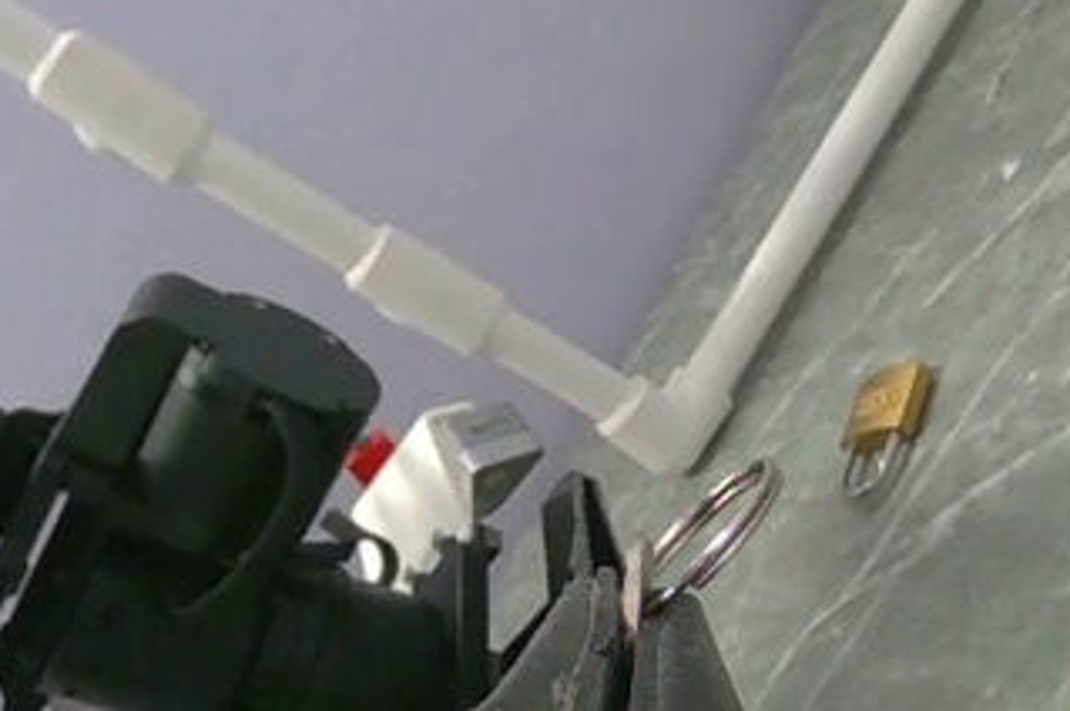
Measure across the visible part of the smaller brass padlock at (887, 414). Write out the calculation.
Real size ≈ 5.7 cm
Edge pixels: (852, 493), (913, 359)
Size in pixels = √((913 − 852)² + (493 − 359)²) = 147 px
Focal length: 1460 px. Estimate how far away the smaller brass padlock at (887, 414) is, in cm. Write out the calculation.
Depth = focal length × real size ÷ size in pixels = 1460 × 5.7 ÷ 147 = 56.6 cm
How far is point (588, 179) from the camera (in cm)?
89.6
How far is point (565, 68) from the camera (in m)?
0.891
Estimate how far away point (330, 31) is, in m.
0.828
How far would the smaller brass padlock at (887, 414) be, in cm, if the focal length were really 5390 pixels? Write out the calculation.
Depth = focal length × real size ÷ size in pixels = 5390 × 5.7 ÷ 147 = 209.0 cm
